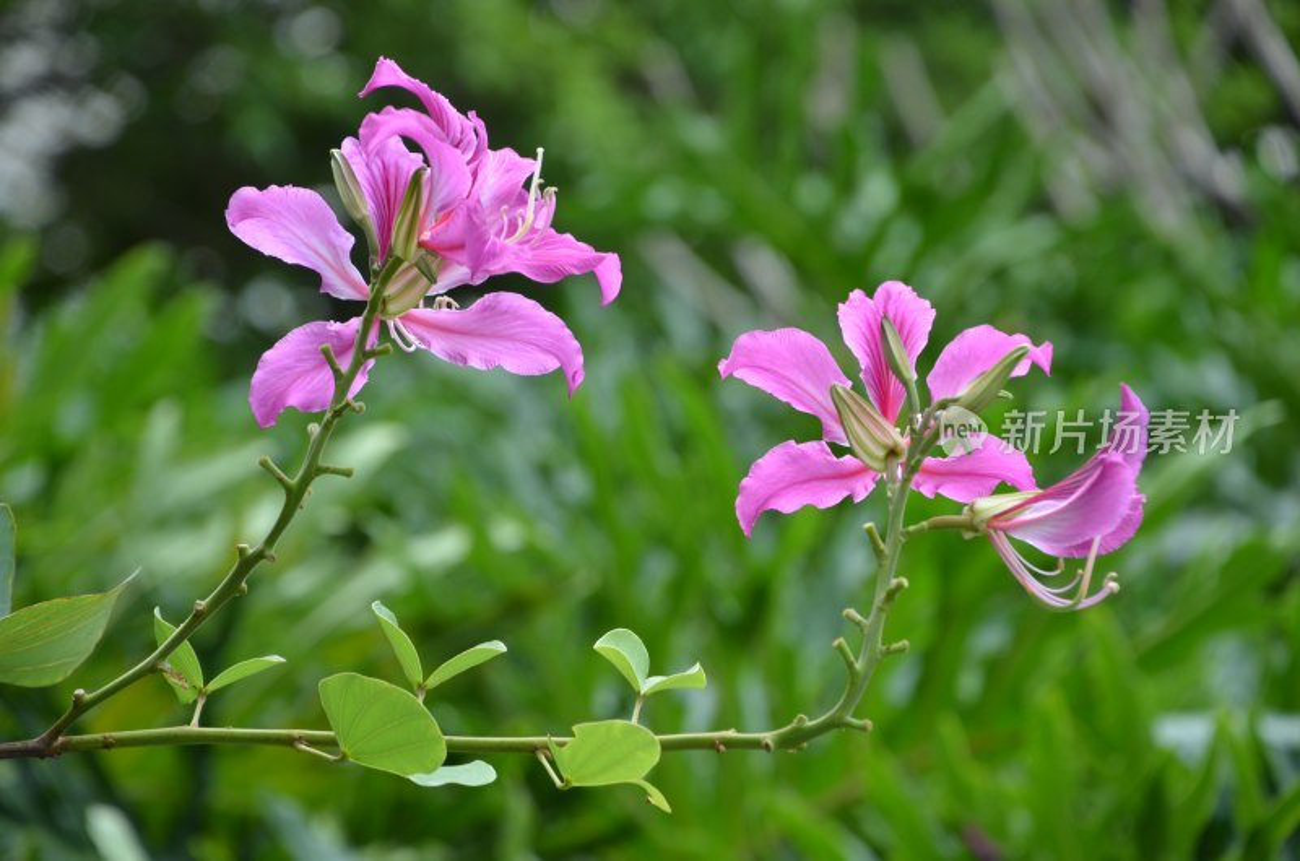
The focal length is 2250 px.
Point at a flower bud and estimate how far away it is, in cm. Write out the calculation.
Location: (353, 195)
Edge pixels: (332, 150), (376, 250)
Size in pixels = √((376 - 332)² + (250 - 150)²) = 109 px
Physical size ≈ 3.4 cm
Depth = focal length × physical size / size in pixels = 2250 × 3.4 / 109 = 70.2 cm
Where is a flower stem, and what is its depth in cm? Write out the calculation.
Location: (244, 551)
Edge pixels: (52, 752), (381, 275)
Size in pixels = √((381 - 52)² + (752 - 275)²) = 579 px
Physical size ≈ 17.7 cm
Depth = focal length × physical size / size in pixels = 2250 × 17.7 / 579 = 68.8 cm
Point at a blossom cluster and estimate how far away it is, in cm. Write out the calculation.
Location: (959, 473)
Edge pixels: (732, 350), (1135, 525)
Size in pixels = √((1135 - 732)² + (525 - 350)²) = 439 px
Physical size ≈ 14.2 cm
Depth = focal length × physical size / size in pixels = 2250 × 14.2 / 439 = 72.8 cm
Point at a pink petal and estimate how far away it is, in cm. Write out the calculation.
Location: (499, 337)
Edge pixels: (398, 319), (580, 351)
Size in pixels = √((580 - 398)² + (351 - 319)²) = 185 px
Physical size ≈ 5.8 cm
Depth = focal length × physical size / size in pixels = 2250 × 5.8 / 185 = 70.5 cm
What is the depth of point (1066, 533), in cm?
71.1
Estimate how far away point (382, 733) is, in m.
0.70
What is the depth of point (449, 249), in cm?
69.7
